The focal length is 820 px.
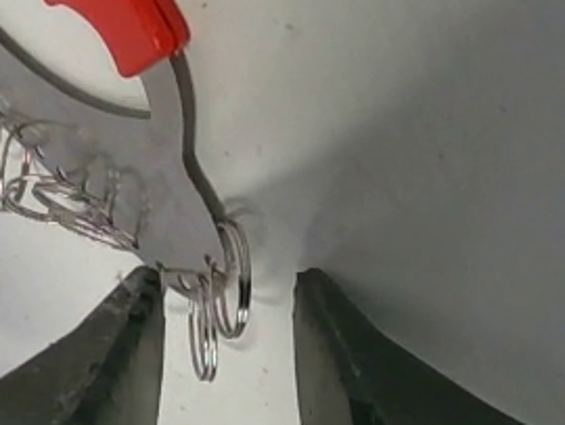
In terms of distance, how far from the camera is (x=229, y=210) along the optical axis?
6.26 inches

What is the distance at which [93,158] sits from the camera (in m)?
0.19

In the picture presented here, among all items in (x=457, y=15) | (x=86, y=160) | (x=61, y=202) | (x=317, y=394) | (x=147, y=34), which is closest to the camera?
(x=457, y=15)

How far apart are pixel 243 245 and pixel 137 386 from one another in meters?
0.06

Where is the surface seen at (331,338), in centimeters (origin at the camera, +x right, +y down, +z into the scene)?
(0.6, 1.7, 11.1)

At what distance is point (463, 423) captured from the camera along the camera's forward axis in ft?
0.27

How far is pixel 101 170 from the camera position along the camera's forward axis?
7.51 inches

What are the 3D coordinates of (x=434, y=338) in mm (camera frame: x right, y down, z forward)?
(24, 20, 131)

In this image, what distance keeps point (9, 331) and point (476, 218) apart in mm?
287

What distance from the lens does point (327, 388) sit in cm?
10.3

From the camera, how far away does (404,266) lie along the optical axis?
12.7 cm

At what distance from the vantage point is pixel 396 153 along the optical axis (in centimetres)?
11.6

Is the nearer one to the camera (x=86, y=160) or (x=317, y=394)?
(x=317, y=394)

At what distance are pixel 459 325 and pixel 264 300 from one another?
0.05m

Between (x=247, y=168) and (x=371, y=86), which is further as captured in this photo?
(x=247, y=168)

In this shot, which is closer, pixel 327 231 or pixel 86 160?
pixel 327 231

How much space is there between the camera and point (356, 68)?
0.11 m

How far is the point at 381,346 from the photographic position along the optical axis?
4.24 inches

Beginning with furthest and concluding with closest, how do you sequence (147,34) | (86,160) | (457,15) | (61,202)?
(61,202) → (86,160) → (147,34) → (457,15)

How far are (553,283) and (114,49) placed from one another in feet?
0.29

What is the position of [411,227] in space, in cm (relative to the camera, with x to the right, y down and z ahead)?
(1.9, 0.2, 12.2)

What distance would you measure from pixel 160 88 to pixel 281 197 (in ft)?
0.10
